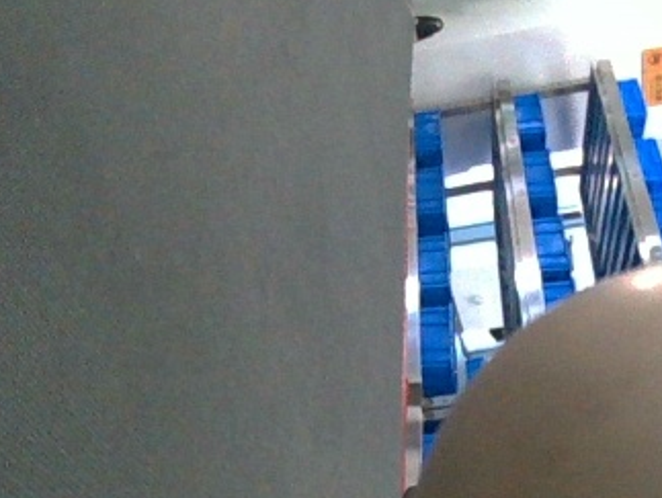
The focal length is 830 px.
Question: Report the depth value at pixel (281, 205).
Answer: It's roughly 0.54 m from the lens.

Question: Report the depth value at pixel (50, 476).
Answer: It's roughly 0.26 m from the lens.

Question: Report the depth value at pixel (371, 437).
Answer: It's roughly 0.66 m from the lens.

